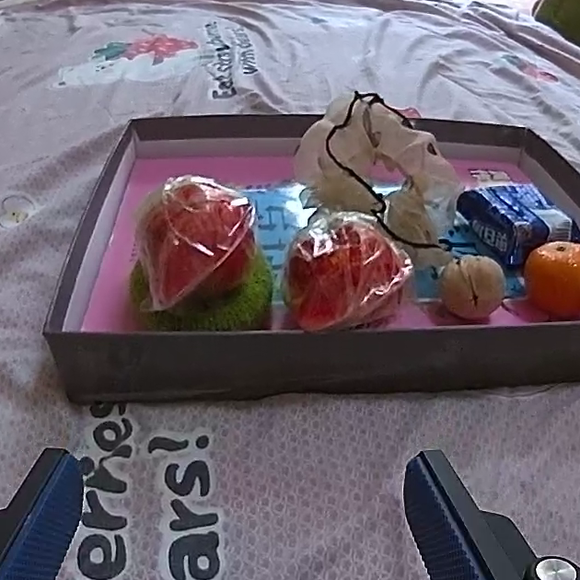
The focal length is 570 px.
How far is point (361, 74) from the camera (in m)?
0.528
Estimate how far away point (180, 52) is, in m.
0.572
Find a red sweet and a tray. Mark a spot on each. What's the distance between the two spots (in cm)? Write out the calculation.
Red sweet: at (193, 228), depth ~ 21.6 cm
Tray: at (101, 348), depth ~ 21.0 cm
Difference in the image plane ~ 5.7 cm
Depth difference = 21.6 - 21.0 = 0.6 cm
Total distance = sqrt(difference in the image plane**2 + depth difference**2) = sqrt(5.7**2 + 0.6**2) = 5.7 cm
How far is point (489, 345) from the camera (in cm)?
21.3
